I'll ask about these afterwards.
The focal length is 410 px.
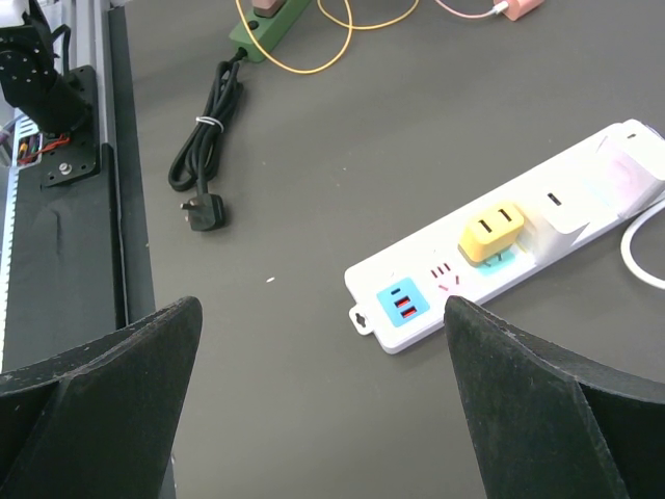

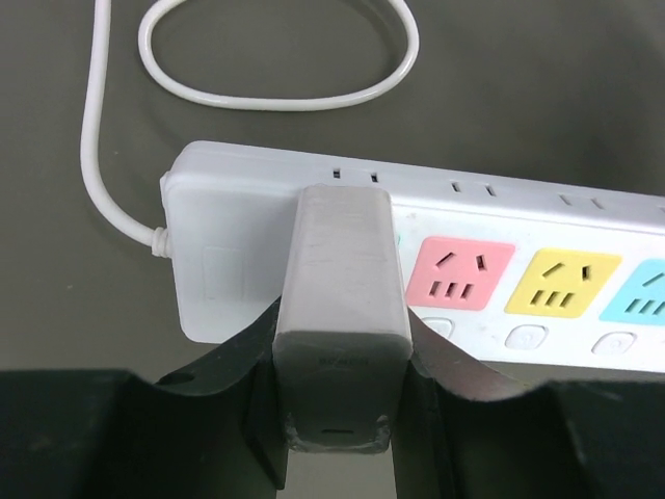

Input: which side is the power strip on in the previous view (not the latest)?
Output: right
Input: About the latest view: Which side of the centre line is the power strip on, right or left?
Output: left
